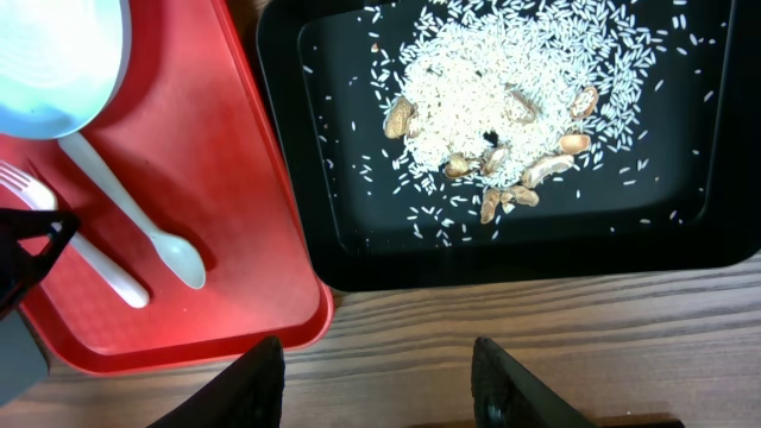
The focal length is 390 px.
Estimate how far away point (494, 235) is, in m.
0.271
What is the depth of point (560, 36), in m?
0.221
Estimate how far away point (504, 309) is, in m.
0.295
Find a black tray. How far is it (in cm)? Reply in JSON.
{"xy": [555, 243], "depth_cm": 26.6}
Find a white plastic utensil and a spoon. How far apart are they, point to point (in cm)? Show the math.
White plastic utensil: at (36, 194), depth ~ 31.2 cm
Spoon: at (178, 253), depth ~ 31.1 cm
Gap in the image plane ~ 12.8 cm
Depth gap = 31.2 - 31.1 = 0.1 cm
Total distance = sqrt(gap in the image plane**2 + depth gap**2) = sqrt(12.8**2 + 0.1**2) = 12.8 cm
